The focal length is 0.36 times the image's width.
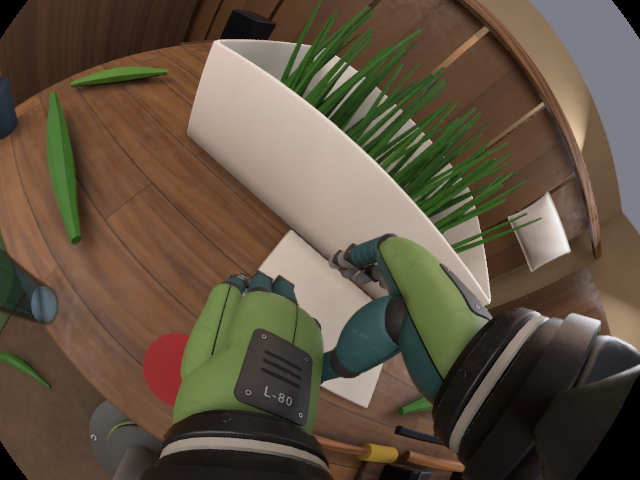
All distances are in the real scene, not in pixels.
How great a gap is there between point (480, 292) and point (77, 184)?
2.954ft

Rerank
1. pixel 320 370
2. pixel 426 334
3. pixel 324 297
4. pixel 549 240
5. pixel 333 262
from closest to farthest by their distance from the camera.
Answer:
pixel 426 334, pixel 320 370, pixel 333 262, pixel 324 297, pixel 549 240

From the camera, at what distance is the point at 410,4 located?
31.08 inches

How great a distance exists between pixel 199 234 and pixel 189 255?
0.160 feet

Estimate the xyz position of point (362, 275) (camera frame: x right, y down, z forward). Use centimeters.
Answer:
(4.2, 3.5, 22.1)

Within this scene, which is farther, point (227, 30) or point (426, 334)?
point (227, 30)

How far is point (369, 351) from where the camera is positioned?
3.68 inches

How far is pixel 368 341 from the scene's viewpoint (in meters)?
0.093

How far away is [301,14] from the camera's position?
1.066 meters

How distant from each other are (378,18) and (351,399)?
6.182ft

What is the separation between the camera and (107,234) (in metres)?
0.287

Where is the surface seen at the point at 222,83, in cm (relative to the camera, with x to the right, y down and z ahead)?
(-19.1, -30.7, 34.4)

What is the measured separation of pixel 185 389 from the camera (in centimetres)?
6.2

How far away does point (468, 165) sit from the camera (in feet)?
1.265

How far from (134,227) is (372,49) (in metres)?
1.630

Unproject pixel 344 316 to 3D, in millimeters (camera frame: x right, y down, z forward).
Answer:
(56, 174, 496)

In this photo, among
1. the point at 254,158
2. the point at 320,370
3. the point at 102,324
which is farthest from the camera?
the point at 254,158

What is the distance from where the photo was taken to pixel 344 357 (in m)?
0.105

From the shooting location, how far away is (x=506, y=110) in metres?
0.971

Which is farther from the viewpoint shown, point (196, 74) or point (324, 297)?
point (196, 74)

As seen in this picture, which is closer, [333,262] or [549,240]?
[333,262]

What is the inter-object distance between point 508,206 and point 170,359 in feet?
6.838

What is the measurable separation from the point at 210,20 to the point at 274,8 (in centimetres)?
72.8
